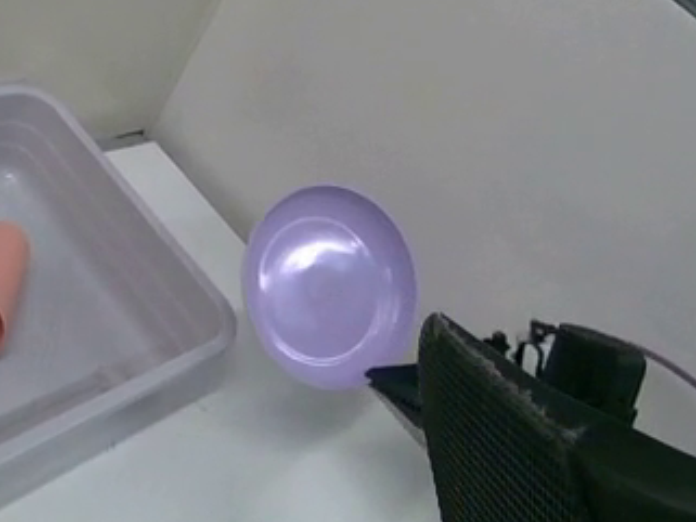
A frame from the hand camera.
farther from camera: the surface at (159, 397) or the surface at (417, 241)?
Answer: surface at (417, 241)
Let me know the depth of the surface at (278, 429). (Unit: mm) No need to be exact. Just the number.
Answer: 941
The surface at (178, 486) from the surface at (417, 241), distance (mm)? No need to be exact. Just the number.
Answer: 393
the depth at the surface at (178, 486) (mm)? No need to be exact. Just the number.
Answer: 820
